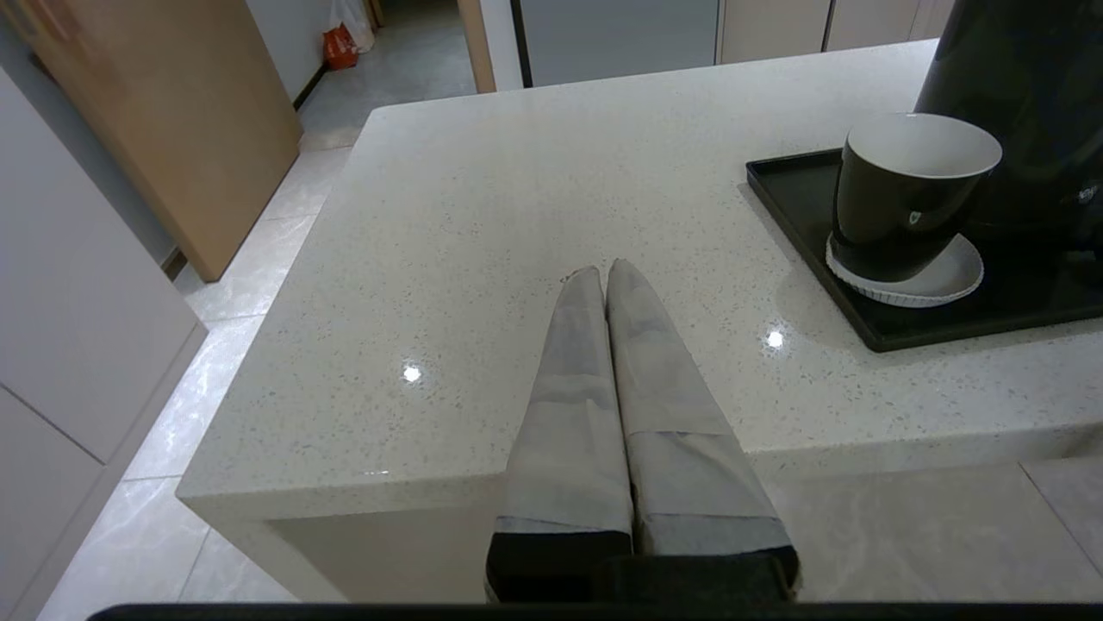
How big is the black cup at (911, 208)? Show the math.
Actual size ≈ 11.8 cm
Opposite edges: (897, 281), (929, 115)
Size in the image = √((929 − 897)² + (281 − 115)²) = 169 px
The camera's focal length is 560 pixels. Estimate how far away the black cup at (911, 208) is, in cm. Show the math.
Depth = focal length × actual size / size in the image = 560 × 11.8 / 169 = 39.1 cm
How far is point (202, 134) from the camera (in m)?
1.97
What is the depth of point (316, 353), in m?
0.43
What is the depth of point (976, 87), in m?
0.39
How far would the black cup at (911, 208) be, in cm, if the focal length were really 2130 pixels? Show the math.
Depth = focal length × actual size / size in the image = 2130 × 11.8 / 169 = 148.7 cm
